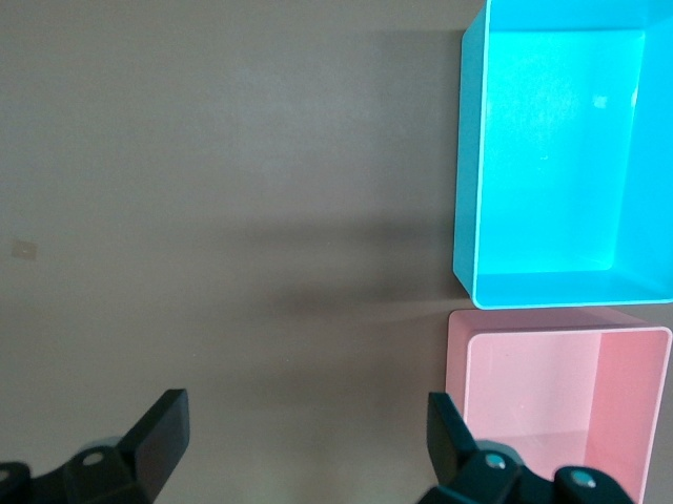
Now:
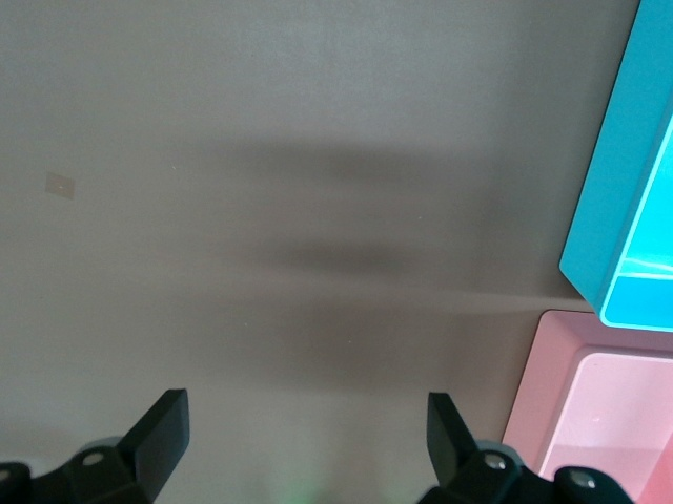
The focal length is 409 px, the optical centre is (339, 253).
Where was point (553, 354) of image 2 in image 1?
[458, 345]
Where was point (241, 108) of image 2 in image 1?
[169, 171]
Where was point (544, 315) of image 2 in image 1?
[451, 315]
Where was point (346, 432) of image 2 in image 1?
[299, 449]
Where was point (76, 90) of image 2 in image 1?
[35, 171]
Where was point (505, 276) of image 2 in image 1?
[410, 285]
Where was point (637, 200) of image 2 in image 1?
[477, 203]
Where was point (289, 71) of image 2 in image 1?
[205, 139]
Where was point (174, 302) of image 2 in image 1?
[129, 342]
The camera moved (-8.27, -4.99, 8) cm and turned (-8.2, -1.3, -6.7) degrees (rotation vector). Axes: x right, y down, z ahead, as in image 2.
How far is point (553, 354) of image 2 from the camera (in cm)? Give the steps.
Same point in image 1: (458, 345)
Lens distortion: small
Without the rotation = (458, 345) rotated by (8.2, 1.3, 6.7) degrees = (457, 299)
Shift in x = 457 - 553 = -96 px
Pixels from centre = 457 - 339 = 118 px
Depth = (focal length × move right - pixels from centre × move ahead) / shift = (409 × (-8.27) - 118 × 8) / (-96) = (-3382.43 - 944) / (-96) = -4326.43 / (-96) = 45.1 cm
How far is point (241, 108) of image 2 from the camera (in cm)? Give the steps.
Same point in image 1: (169, 171)
Lens distortion: small
Without the rotation = (169, 171) rotated by (8.2, 1.3, 6.7) degrees = (187, 89)
Shift in x = 187 - 241 = -54 px
Pixels from centre = 187 - 339 = -152 px
Depth = (focal length × move right - pixels from centre × move ahead) / shift = (409 × (-8.27) - (-152) × 8) / (-54) = (-3382.43 - (-1216)) / (-54) = -2166.43 / (-54) = 40.1 cm
